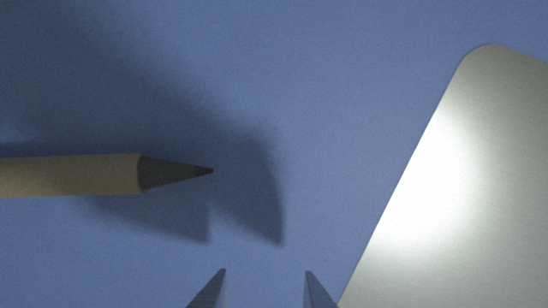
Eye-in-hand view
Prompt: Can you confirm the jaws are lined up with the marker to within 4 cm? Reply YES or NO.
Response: NO.

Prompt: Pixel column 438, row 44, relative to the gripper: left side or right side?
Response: Right.

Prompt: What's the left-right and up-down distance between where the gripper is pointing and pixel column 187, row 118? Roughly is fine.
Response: Left: 4 cm; up: 7 cm.

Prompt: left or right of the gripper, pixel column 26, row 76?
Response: Left.

